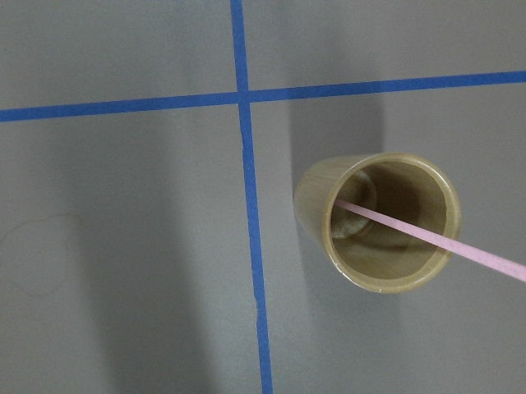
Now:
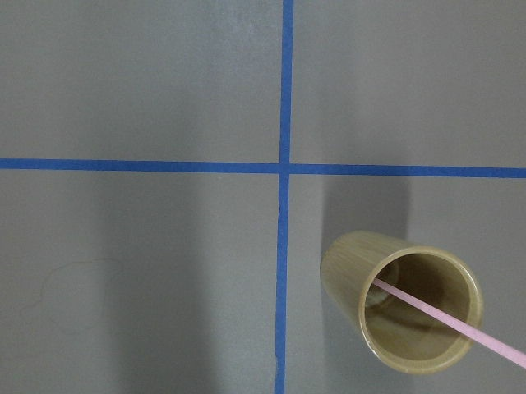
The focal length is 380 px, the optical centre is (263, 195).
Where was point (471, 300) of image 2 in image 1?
[447, 208]
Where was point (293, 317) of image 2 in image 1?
[270, 256]
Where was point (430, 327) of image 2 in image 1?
[407, 247]
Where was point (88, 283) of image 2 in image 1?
[47, 242]
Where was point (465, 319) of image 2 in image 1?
[442, 232]
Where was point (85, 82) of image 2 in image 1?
[9, 20]
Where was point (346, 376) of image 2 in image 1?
[330, 310]
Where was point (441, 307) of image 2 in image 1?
[418, 223]
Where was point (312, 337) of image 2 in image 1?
[292, 275]
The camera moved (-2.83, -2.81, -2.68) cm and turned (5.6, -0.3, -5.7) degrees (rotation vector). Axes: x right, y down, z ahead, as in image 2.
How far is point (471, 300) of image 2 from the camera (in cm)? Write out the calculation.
Match in image 1: (447, 208)
Lens distortion: small
Without the rotation = (447, 208) rotated by (-5.6, 0.3, 5.7) degrees = (447, 264)
Parallax in y = 264 − 300 = -36 px
Pixels from centre = 264 − 195 = 69 px
Depth = (focal length × move down − pixels from centre × move ahead) / parallax = (380 × (-2.81) − 69 × (-2.68)) / (-36) = (-1067.8 − (-184.92)) / (-36) = -882.88 / (-36) = 24.5 cm
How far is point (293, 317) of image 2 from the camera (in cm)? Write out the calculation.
Match in image 1: (270, 256)
Lens distortion: small
Without the rotation = (270, 256) rotated by (-5.6, 0.3, 5.7) degrees = (264, 295)
Parallax in x = 264 − 293 = -29 px
Pixels from centre = 264 − 263 = 1 px
Depth = (focal length × move right − pixels from centre × move ahead) / parallax = (380 × (-2.83) − 1 × (-2.68)) / (-29) = (-1075.4 − (-2.68)) / (-29) = -1072.72 / (-29) = 37.0 cm
